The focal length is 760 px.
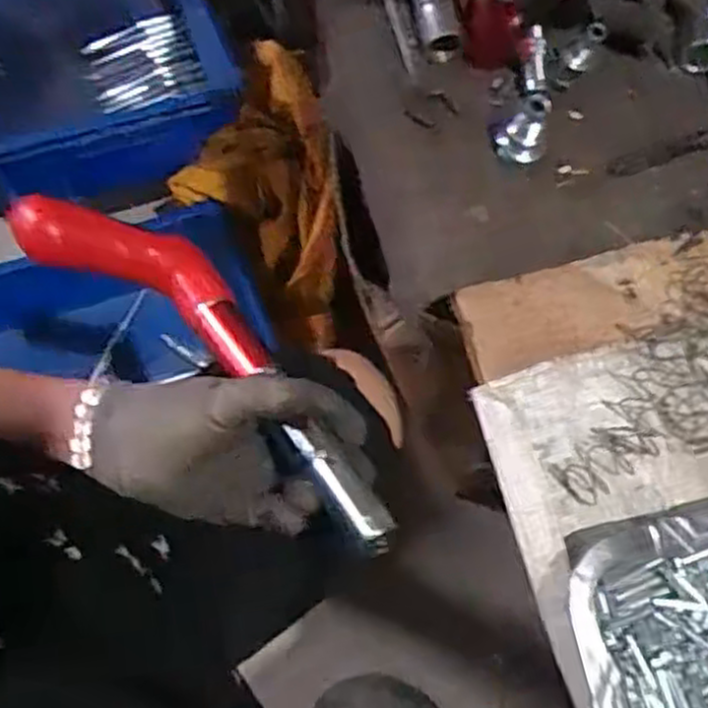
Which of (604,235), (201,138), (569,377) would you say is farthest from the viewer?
(201,138)

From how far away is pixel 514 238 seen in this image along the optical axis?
1.527 ft

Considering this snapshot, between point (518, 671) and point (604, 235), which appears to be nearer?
point (604, 235)

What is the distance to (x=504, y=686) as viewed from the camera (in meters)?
0.90

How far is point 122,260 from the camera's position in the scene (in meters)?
0.48

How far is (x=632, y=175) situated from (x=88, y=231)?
0.34 metres

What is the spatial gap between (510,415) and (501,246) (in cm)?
10.8

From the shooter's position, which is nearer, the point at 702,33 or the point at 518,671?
the point at 702,33

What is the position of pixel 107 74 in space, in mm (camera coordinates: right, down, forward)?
(-311, -354, 996)

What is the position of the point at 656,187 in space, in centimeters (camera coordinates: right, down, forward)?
(19.5, -10.7, 48.7)

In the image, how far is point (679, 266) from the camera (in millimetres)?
472

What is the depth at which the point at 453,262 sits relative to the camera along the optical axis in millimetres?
460

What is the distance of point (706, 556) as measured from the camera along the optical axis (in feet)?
1.29

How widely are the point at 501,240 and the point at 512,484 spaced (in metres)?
0.15

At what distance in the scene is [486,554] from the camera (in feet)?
3.14

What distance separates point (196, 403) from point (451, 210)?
7.49 inches

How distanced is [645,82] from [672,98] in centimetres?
2.2

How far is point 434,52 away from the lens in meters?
0.50

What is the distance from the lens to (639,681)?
14.59 inches

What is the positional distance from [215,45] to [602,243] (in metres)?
0.89

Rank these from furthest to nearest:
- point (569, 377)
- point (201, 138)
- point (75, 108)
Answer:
point (75, 108)
point (201, 138)
point (569, 377)

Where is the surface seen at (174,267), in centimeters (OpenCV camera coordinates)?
(-11.2, -5.4, 48.8)

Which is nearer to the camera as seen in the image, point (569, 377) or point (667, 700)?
point (667, 700)
